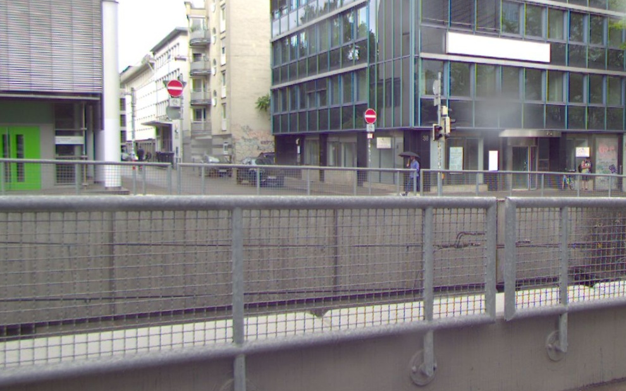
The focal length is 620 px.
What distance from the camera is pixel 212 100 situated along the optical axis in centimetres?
5823

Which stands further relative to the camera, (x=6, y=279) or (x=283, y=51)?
(x=283, y=51)

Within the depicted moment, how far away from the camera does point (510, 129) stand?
95.4 feet

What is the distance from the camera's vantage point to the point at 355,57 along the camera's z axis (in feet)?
103

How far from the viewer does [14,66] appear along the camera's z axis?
2067cm

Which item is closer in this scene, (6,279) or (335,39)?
(6,279)

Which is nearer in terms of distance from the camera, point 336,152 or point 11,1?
point 11,1

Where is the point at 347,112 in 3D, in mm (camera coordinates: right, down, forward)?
(1485, -3390, 26160)

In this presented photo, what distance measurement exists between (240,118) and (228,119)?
1066mm

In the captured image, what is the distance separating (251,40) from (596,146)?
1240 inches

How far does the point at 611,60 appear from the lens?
32.4 meters

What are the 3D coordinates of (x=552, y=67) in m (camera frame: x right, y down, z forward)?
(12.58, -6.43, 31.31)

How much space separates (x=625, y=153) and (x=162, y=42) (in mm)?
61131

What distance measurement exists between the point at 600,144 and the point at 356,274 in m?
25.8

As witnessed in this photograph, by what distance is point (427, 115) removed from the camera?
1075 inches

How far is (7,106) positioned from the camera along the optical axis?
2197cm

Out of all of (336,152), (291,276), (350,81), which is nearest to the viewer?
(291,276)

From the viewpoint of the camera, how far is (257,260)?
11.3 meters

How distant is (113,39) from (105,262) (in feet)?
43.0

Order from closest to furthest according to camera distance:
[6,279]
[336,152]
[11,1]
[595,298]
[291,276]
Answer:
1. [6,279]
2. [291,276]
3. [595,298]
4. [11,1]
5. [336,152]

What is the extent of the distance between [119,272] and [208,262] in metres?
1.45

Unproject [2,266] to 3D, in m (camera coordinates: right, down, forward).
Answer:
(-4.51, 0.98, 9.71)

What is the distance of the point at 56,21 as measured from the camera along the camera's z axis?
20972 millimetres
